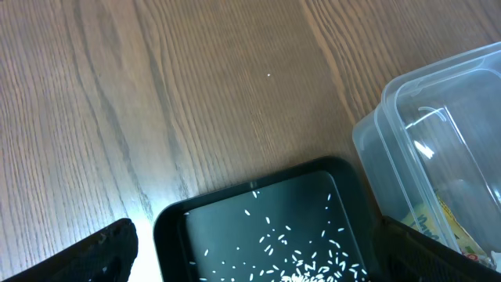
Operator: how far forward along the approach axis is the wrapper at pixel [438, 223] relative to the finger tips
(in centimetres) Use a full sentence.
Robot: Moving straight along its axis, the tool tip reaches the level of the wrapper at pixel [438, 223] after 5.5 centimetres.
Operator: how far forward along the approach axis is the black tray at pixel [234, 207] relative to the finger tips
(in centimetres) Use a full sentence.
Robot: Moving straight along its axis, the tool tip reaches the level of the black tray at pixel [234, 207] after 13.3 centimetres.
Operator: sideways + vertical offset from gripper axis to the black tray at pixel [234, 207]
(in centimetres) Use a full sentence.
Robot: The in-plane displacement from the gripper axis to the black tray at pixel [234, 207] amounts to 1.8 centimetres to the left and 10.3 centimetres down.
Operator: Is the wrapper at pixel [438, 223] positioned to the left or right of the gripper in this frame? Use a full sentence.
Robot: To center on the wrapper at pixel [438, 223], the arm must translate right.
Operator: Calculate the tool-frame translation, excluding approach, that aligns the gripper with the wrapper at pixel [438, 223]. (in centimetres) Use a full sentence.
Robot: The in-plane displacement from the gripper axis to the wrapper at pixel [438, 223] amounts to 12.3 centimetres to the right and 4.9 centimetres down.
